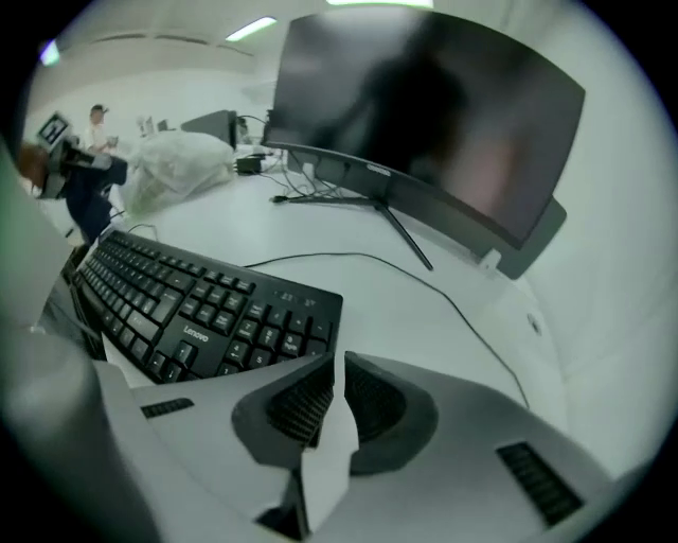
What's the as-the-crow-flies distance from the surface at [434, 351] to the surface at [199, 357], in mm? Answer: about 230 mm
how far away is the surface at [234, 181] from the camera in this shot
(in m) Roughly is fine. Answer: about 0.39 m
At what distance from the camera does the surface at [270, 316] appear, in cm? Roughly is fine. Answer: about 13 cm
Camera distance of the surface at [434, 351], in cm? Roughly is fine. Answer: about 16 cm
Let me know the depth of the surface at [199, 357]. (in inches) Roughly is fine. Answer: about 4 in
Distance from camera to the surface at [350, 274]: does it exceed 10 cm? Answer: yes
